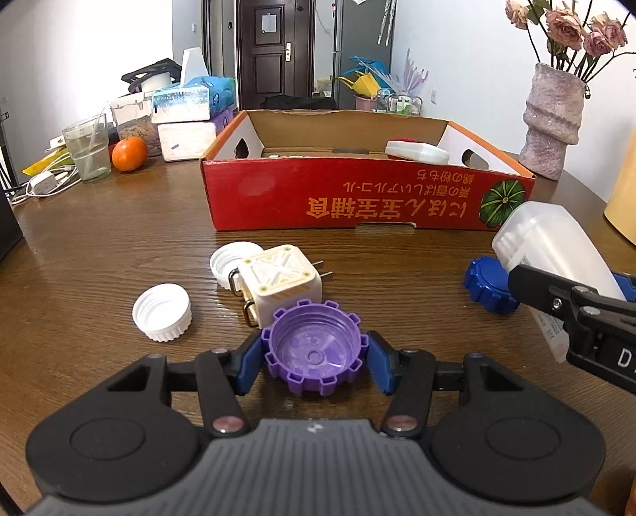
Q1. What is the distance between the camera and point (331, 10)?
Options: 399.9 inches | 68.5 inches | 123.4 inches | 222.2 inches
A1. 123.4 inches

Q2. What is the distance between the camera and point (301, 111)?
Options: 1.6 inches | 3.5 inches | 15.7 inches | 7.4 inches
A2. 15.7 inches

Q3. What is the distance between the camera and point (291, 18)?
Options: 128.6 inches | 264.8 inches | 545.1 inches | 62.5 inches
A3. 128.6 inches

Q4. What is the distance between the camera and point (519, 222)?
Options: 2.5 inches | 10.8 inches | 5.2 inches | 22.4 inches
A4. 5.2 inches

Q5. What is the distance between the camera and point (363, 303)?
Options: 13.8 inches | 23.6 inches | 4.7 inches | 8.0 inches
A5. 8.0 inches

